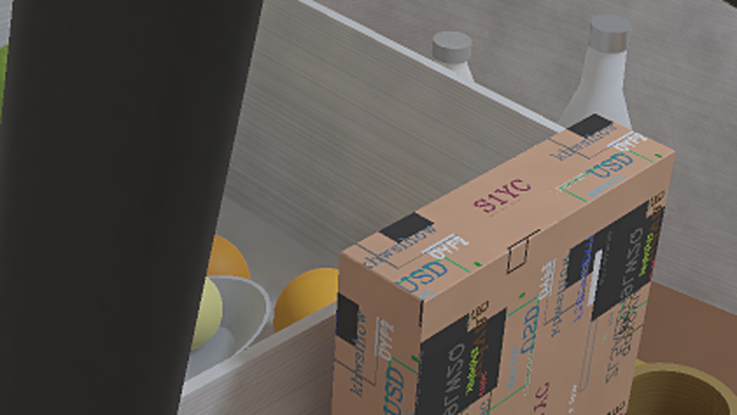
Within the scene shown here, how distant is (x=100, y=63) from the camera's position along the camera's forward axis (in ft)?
1.294

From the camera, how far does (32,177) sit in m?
0.423

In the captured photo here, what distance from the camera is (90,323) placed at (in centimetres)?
44.3

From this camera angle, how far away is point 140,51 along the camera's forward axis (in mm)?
392
